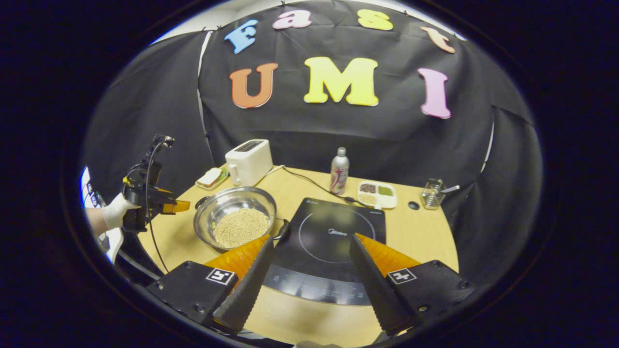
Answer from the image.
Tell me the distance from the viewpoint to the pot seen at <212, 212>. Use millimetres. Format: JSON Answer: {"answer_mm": 418}
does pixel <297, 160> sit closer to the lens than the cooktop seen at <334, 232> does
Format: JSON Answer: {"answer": false}
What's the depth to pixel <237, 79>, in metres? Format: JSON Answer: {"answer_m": 0.644}
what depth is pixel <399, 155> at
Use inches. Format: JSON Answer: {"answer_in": 26.5}
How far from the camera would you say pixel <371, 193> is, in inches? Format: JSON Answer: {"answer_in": 23.2}
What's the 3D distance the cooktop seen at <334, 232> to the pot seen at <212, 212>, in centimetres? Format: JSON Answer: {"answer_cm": 37.9}
